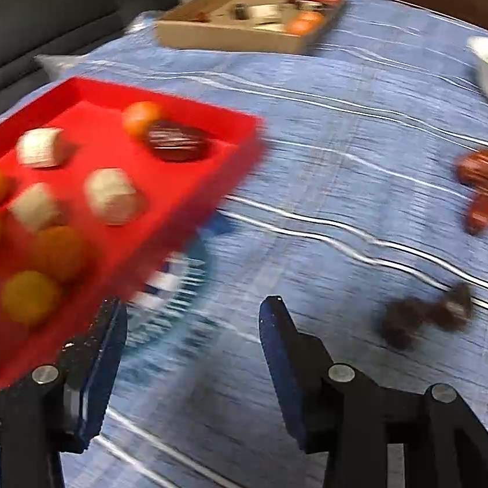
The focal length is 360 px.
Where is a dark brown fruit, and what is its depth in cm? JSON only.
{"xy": [173, 141], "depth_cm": 25.5}
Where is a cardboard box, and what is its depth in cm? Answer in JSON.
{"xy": [177, 29], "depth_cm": 40.3}
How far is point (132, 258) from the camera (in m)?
0.178
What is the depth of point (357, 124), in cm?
27.0
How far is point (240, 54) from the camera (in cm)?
37.7
